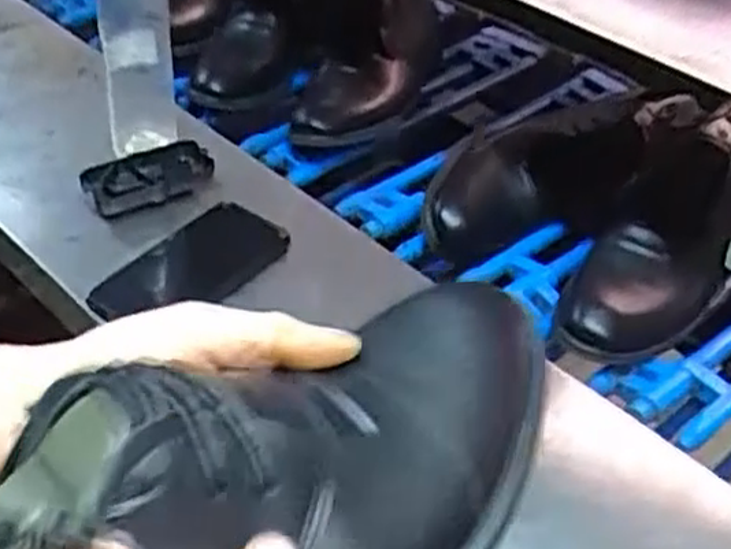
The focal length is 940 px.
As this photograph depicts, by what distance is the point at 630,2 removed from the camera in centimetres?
127.3

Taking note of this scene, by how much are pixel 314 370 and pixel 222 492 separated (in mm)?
87

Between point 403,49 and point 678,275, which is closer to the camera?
point 678,275

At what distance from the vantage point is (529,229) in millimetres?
865

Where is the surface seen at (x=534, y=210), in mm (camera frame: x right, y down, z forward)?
(149, -56, 863)

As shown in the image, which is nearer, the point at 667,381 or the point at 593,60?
the point at 667,381

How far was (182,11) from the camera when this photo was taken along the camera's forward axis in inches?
42.19

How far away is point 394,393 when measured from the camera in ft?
1.09

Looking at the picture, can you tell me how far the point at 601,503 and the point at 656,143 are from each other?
0.38 m

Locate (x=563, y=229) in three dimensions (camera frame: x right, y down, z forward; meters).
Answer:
(0.176, -0.039, 0.872)

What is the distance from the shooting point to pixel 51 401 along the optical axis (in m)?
0.27

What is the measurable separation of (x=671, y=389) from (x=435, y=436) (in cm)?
46.9

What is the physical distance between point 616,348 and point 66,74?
1.899 ft

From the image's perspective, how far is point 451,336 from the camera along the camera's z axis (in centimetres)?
35.3

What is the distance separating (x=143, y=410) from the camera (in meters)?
0.25

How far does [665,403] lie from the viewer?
0.74 meters

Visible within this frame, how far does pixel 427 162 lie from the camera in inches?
36.90

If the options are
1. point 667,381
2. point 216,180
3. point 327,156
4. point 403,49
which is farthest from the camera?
point 403,49

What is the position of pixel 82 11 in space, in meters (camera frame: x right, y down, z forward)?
(-0.334, -0.309, 1.100)

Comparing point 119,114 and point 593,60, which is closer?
point 119,114

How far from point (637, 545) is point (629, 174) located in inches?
15.37

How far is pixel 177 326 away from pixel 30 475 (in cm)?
9.8

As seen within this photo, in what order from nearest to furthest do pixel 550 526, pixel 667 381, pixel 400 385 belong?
pixel 400 385
pixel 550 526
pixel 667 381
